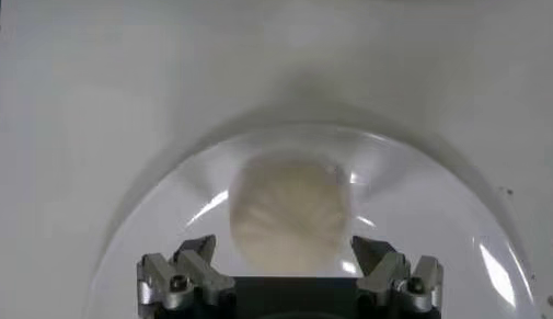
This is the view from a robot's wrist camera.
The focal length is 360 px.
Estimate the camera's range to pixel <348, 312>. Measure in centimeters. Maybe 14.5cm.
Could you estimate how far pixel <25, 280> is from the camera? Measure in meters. Its depth is about 0.272m.
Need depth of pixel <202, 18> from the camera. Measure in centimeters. Somewhere near 28.4cm.
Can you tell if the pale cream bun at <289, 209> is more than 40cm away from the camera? no
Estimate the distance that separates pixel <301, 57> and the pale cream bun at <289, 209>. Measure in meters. Just about 0.119m.
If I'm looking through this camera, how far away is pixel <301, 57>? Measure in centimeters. Somewhere near 28.3cm.
